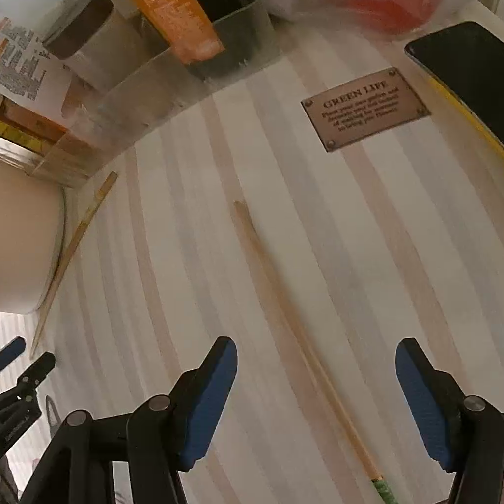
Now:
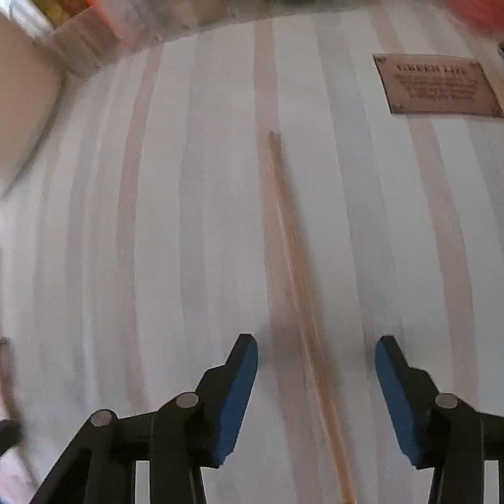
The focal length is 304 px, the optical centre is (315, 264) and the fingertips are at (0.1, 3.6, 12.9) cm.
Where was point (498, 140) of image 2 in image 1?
[428, 138]
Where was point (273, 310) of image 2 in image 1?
[277, 342]
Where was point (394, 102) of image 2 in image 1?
[327, 140]
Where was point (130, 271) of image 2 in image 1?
[168, 340]
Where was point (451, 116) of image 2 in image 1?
[380, 134]
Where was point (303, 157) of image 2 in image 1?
[267, 219]
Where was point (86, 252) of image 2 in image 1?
[130, 333]
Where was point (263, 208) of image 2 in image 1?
[249, 267]
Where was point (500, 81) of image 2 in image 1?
[420, 79]
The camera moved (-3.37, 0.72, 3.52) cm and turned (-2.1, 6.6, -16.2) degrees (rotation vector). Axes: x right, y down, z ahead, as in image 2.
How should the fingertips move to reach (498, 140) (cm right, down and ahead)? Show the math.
Match in image 1: (428, 138)
Lens distortion: too large to triangulate
Depth ≈ 14.1 cm
Right of the camera ≈ 10.6 cm
Down from the camera ≈ -7.2 cm
Offset = (right, down, depth) - fingertips = (10.6, -7.2, 14.1) - (0.1, 3.6, 12.9) = (10.5, -10.8, 1.2) cm
Between the fingers? no
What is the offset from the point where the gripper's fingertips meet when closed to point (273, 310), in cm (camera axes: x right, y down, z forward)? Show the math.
Match in image 1: (277, 342)
Lens distortion: small
Without the rotation = (277, 342) rotated by (2.1, -6.6, 16.2) degrees = (222, 313)
Disparity in x = 222 - 273 = -51 px
Pixels from centre = 222 - 315 = -93 px
Depth = (focal length × move right - pixels from centre × move ahead) / disparity = (304 × (-3.37) - (-93) × 3.52) / (-51) = (-1024.48 - (-327.36)) / (-51) = -697.12 / (-51) = 13.7 cm
Right of the camera = (x - centre x) × depth / focal length = (273 - 315) × 13.7 / 304 = -1.9 cm
Down from the camera = (y - centre y) × depth / focal length = (310 - 264) × 13.7 / 304 = 2.1 cm
Offset = (right, down, depth) - fingertips = (-1.9, 2.1, 13.7) - (0.1, 3.6, 12.9) = (-2.0, -1.5, 0.8) cm
Between the fingers? maybe
